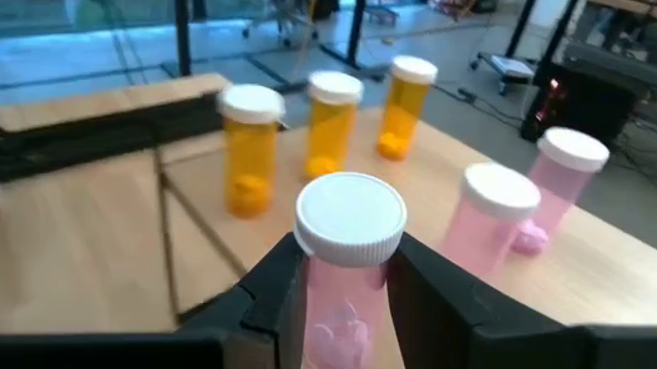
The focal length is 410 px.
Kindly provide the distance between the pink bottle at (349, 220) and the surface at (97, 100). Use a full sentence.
The segment joining the pink bottle at (349, 220) and the surface at (97, 100) has a length of 59.1 centimeters.
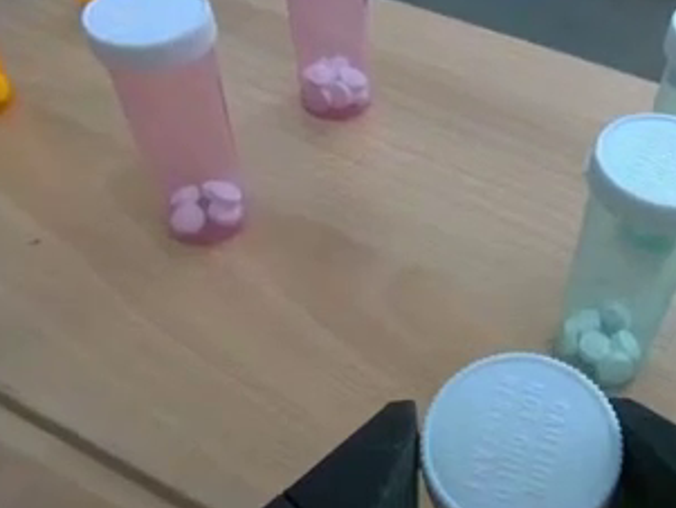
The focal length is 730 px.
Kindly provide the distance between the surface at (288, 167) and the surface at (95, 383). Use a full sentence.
The segment joining the surface at (288, 167) and the surface at (95, 383) has a length of 8.3 centimeters.
